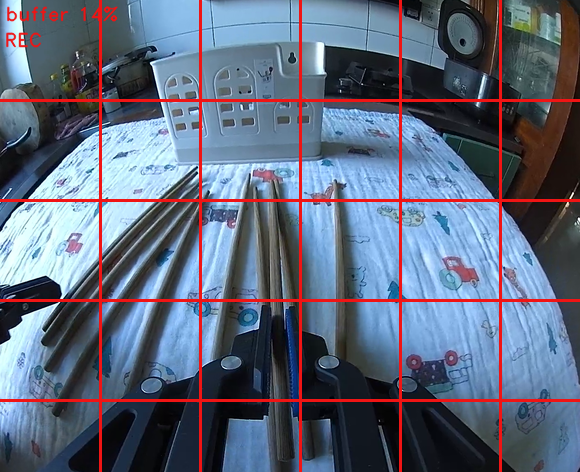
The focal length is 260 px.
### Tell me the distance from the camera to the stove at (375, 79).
728 millimeters

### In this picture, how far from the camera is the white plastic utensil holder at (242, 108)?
253 millimeters

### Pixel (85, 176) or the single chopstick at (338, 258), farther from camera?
pixel (85, 176)

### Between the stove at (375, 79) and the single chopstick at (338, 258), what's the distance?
818 millimeters

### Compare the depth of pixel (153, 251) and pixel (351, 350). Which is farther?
pixel (153, 251)

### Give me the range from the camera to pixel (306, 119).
269 millimeters

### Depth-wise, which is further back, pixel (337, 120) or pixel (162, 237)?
pixel (337, 120)

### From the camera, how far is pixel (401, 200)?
249 millimeters

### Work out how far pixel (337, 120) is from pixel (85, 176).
437 millimeters

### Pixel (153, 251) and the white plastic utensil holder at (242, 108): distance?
177 millimeters

